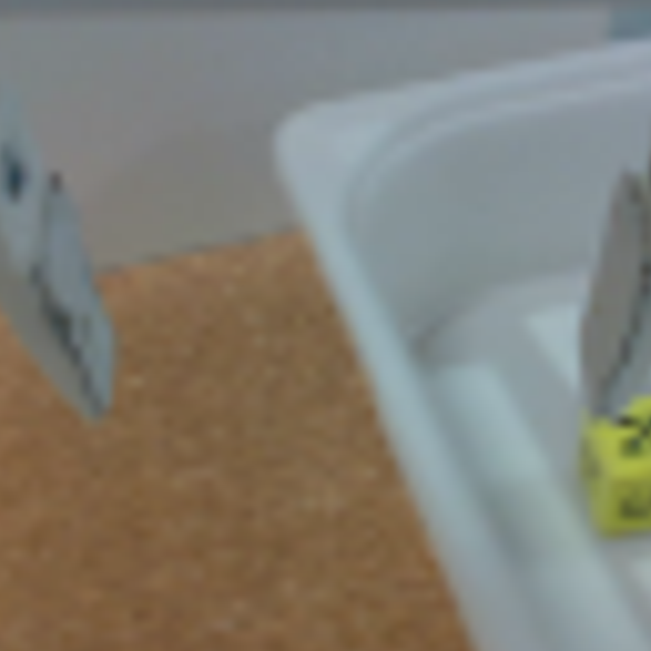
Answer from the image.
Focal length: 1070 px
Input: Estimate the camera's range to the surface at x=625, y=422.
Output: 0.367 m
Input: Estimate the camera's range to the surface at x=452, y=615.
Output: 0.364 m
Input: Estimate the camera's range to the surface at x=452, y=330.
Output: 0.446 m
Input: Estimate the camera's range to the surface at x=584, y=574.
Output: 0.361 m
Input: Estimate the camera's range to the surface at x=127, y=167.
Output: 0.495 m
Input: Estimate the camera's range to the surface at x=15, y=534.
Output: 0.401 m
